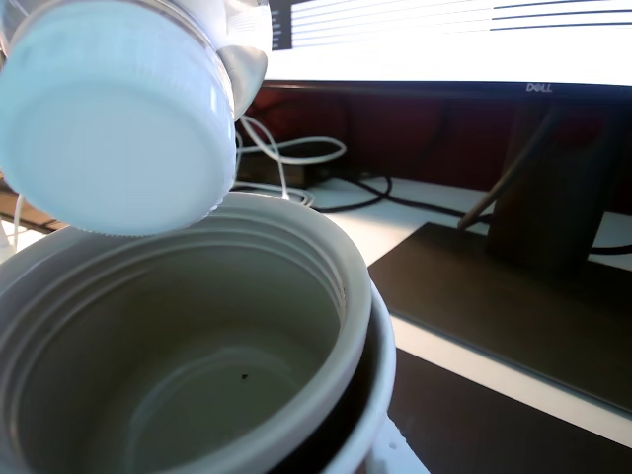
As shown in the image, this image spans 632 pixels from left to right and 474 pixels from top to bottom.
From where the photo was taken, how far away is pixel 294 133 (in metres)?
0.737

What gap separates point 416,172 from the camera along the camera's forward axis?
1.972 ft

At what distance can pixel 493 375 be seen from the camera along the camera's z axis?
195 mm

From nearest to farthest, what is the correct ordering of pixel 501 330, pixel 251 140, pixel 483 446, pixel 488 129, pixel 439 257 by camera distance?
pixel 483 446, pixel 501 330, pixel 439 257, pixel 488 129, pixel 251 140

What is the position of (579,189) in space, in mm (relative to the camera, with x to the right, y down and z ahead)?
(201, -43, 251)

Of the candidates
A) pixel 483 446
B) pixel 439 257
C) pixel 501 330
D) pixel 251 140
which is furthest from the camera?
pixel 251 140

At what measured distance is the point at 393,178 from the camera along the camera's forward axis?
0.633 m

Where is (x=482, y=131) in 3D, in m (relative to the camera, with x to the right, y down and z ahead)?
(0.253, -0.175, 0.509)

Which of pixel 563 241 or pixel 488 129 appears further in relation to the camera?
pixel 488 129

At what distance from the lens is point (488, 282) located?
281 mm

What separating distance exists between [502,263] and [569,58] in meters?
0.179

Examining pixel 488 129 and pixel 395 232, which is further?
pixel 488 129

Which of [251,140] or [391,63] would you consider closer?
[391,63]

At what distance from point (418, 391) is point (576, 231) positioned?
19.5 centimetres

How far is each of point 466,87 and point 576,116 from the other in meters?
0.087

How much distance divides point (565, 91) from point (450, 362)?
0.573 feet

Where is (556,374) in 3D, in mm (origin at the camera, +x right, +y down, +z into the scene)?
(138, 76, 188)

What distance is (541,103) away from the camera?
0.197m

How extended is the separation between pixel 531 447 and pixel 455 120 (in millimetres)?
490

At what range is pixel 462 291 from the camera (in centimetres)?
27.2

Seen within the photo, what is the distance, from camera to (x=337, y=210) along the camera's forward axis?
0.478m

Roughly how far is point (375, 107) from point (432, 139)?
0.396 feet

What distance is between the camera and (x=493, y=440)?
0.158 meters
